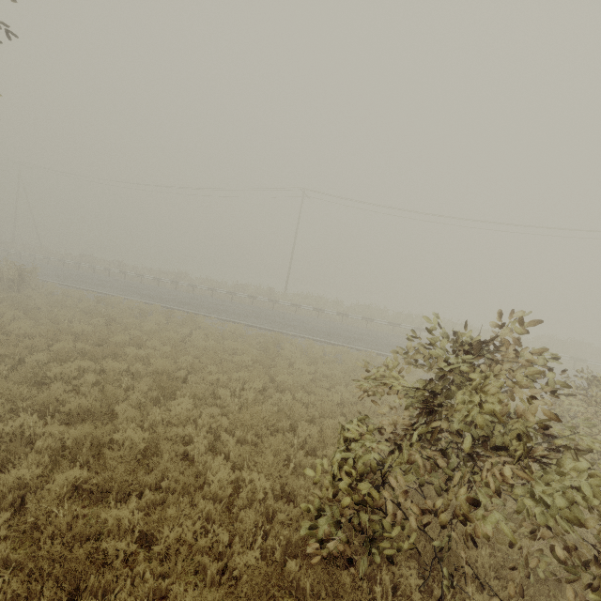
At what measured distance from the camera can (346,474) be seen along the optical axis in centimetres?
391

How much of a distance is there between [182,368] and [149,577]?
6.93m

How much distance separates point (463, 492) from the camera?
296 centimetres

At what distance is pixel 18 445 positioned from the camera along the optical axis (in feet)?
16.5

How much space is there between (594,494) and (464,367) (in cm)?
157

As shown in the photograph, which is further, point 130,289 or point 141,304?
point 130,289

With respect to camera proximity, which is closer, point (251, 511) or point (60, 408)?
point (251, 511)

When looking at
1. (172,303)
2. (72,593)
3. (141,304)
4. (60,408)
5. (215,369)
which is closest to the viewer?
(72,593)

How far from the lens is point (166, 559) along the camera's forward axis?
3771 mm

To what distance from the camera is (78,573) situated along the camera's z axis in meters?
3.41

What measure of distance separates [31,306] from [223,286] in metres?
19.1

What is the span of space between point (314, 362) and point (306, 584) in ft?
29.2

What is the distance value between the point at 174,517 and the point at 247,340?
10.2 meters

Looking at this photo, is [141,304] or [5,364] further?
[141,304]

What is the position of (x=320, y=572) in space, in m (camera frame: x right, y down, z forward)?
(0.25, 3.36, 3.72)

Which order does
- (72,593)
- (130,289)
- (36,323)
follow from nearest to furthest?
(72,593) < (36,323) < (130,289)

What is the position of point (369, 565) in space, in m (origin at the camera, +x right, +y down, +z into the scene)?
(0.99, 3.80, 4.31)

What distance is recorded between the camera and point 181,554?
3859mm

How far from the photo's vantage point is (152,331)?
12844 millimetres

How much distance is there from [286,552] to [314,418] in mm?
3905

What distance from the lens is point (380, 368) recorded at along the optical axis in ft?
16.5

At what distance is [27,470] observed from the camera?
15.0ft
